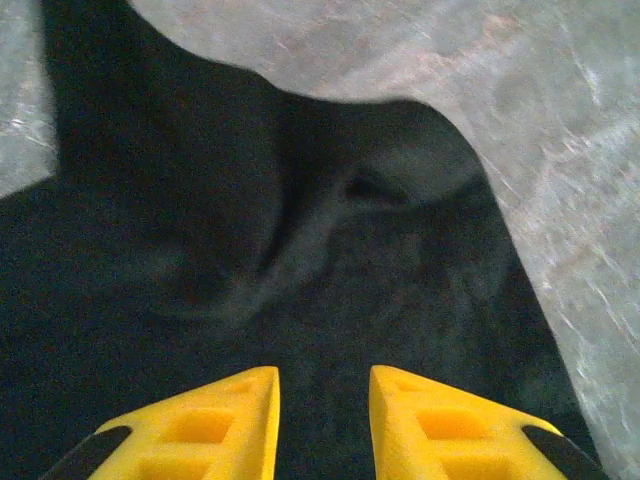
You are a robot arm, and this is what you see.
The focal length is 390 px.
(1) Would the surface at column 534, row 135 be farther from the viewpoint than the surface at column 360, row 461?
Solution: No.
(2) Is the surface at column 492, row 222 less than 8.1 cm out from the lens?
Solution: No.
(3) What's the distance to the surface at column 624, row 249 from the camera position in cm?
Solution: 13.5 cm.
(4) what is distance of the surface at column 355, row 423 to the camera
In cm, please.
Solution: 14.9 cm.
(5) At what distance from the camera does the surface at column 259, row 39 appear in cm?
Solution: 13.0 cm.
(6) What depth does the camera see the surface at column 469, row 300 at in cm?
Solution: 14.0 cm.
